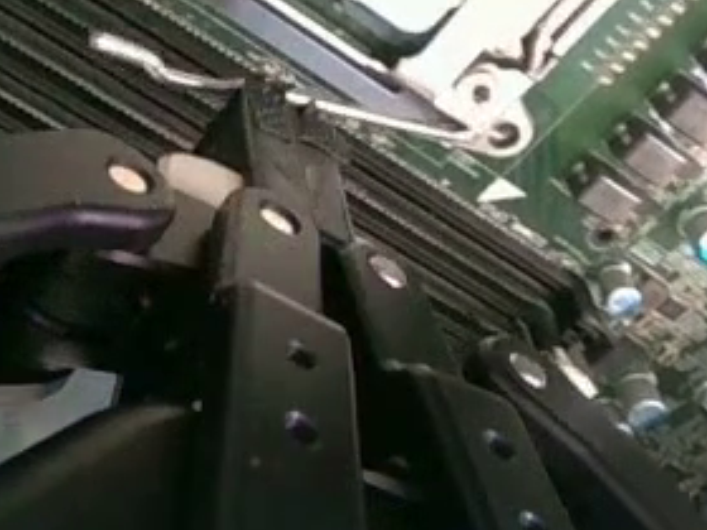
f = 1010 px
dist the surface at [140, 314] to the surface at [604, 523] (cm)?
5.3
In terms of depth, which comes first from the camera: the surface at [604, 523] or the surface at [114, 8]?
surface at [604, 523]
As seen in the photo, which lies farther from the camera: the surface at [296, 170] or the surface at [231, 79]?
surface at [231, 79]
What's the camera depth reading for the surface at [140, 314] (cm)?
11.0
